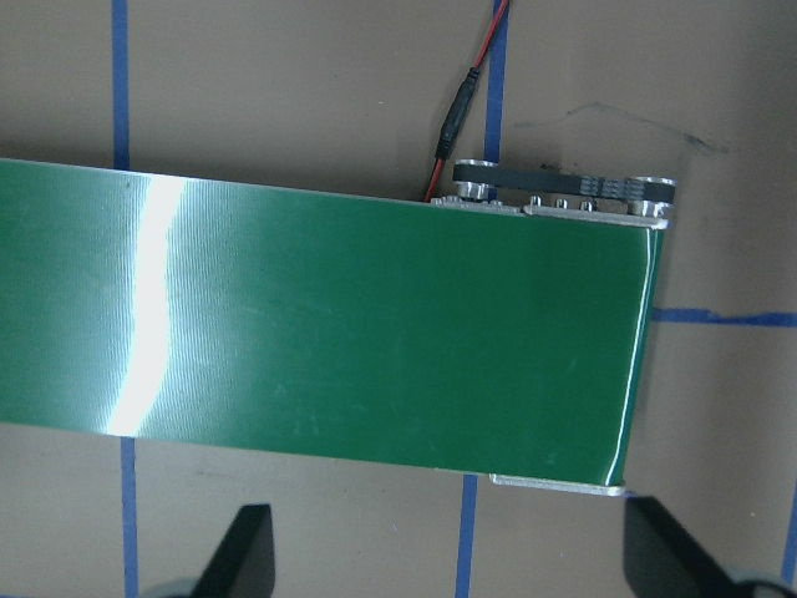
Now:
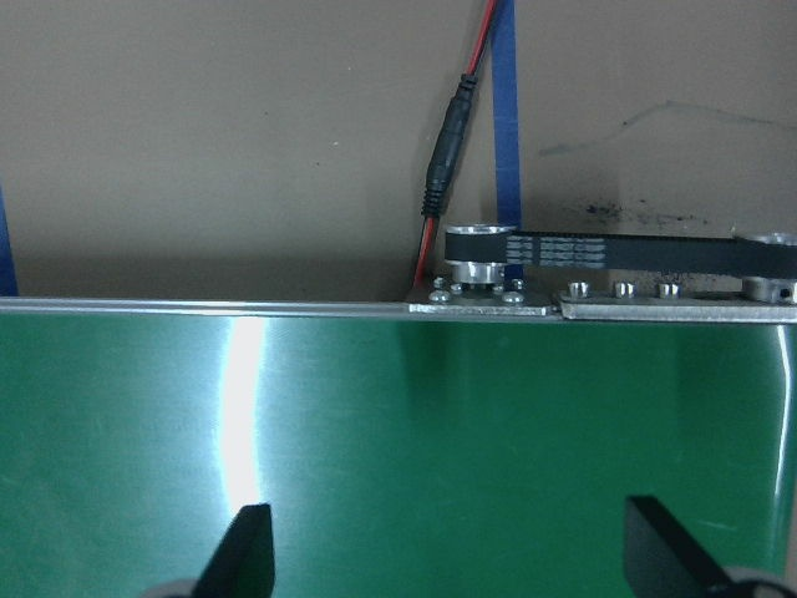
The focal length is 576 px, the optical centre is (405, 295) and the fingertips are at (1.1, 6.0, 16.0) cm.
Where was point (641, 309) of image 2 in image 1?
[571, 212]
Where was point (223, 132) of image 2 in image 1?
[303, 85]
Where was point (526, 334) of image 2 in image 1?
[502, 222]
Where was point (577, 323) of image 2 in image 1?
[534, 217]
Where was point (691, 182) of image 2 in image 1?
[606, 155]
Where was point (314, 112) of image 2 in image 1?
[369, 80]
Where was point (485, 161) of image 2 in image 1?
[478, 126]
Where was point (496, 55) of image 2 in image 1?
[492, 58]
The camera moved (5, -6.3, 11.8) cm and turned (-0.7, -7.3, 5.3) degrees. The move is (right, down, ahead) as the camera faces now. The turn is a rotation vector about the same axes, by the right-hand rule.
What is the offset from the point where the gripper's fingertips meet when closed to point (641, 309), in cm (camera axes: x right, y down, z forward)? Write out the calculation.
In image 1: (571, 212)
Lens distortion: small
With the camera's turn undone = (571, 212) rotated by (0.7, 7.3, -5.3) degrees = (645, 182)
Shift in y = 182 - 309 = -127 px
Pixels from centre = 182 - 295 = -113 px
Depth = (focal length * move down - pixels from centre * move ahead) / shift = (576 * (-6.3) - (-113) * 11.8) / (-127) = (-3628.8 - (-1333.4)) / (-127) = -2295.4 / (-127) = 18.1 cm
Right of the camera = (x - centre x) * depth / focal length = (641 - 405) * 18.1 / 576 = 7.4 cm
Down from the camera = (y - centre y) * depth / focal length = (309 - 295) * 18.1 / 576 = 0.4 cm
From the fingertips = (right, down, depth) - fingertips = (7.4, 0.4, 18.1) - (1.1, 6.0, 16.0) = (6.3, -5.6, 2.1) cm
If I closed now, would that point be between the fingertips? no
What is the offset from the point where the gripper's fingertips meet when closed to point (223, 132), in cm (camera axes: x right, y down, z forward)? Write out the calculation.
In image 1: (303, 85)
Lens distortion: small
With the camera's turn undone = (303, 85) rotated by (0.7, 7.3, -5.3) degrees = (358, 87)
Shift in x = 358 - 223 = 135 px
Pixels from centre = 358 - 405 = -47 px
Depth = (focal length * move right - pixels from centre * move ahead) / shift = (576 * 5 - (-47) * 11.8) / 135 = (2880 - (-554.6)) / 135 = 3434.6 / 135 = 25.4 cm
Right of the camera = (x - centre x) * depth / focal length = (223 - 405) * 25.4 / 576 = -8.0 cm
Down from the camera = (y - centre y) * depth / focal length = (132 - 295) * 25.4 / 576 = -7.2 cm
From the fingertips = (right, down, depth) - fingertips = (-8.0, -7.2, 25.4) - (1.1, 6.0, 16.0) = (-9.1, -13.2, 9.4) cm
If I closed now, would that point be between the fingertips? no
